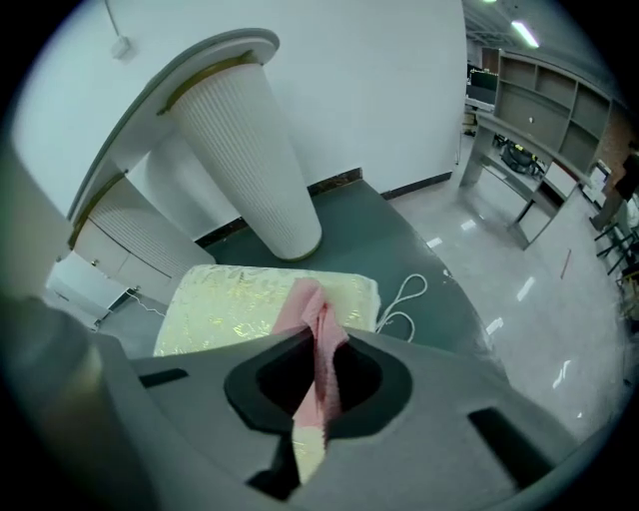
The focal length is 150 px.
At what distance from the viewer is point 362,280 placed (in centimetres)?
16.9

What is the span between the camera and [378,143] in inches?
32.15

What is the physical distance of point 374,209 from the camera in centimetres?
79.1

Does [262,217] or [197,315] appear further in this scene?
[262,217]

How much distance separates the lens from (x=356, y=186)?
950 mm

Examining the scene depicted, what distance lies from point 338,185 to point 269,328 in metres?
1.02

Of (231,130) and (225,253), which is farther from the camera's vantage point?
(225,253)

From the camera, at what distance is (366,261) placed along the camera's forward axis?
62.5cm

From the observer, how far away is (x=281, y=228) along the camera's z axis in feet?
1.78

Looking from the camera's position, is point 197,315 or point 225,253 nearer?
point 197,315

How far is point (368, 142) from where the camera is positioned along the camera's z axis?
799 mm

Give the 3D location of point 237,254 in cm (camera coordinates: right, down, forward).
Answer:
(-52.8, 2.2, 86.6)

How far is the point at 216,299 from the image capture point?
0.18 meters

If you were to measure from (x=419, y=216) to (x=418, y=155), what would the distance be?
0.49m

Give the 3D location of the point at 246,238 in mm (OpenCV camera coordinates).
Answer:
(-498, -83, 926)

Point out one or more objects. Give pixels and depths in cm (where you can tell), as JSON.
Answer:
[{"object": "seat", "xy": [231, 304], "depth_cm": 16.6}, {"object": "cloth", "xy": [305, 304]}]

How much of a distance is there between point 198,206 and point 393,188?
145.3cm

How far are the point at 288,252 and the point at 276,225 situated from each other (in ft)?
0.55
